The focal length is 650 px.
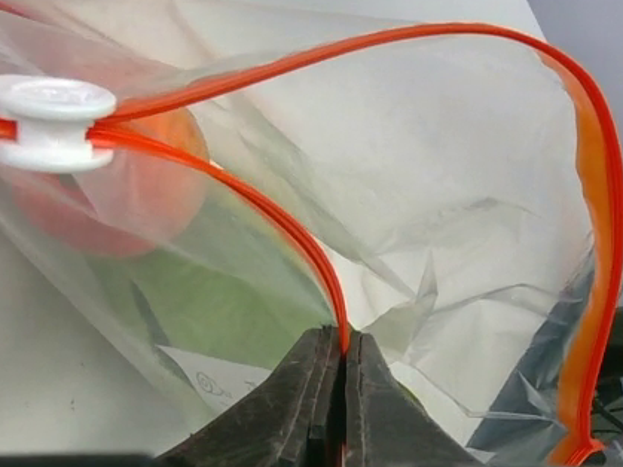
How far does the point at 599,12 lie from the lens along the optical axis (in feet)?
2.350

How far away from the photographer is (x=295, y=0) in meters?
0.466

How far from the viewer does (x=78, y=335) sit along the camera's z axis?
0.304 metres

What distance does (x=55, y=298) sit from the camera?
0.989 feet

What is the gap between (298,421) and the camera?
9.0cm

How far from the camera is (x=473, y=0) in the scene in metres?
0.637

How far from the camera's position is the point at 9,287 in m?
0.291
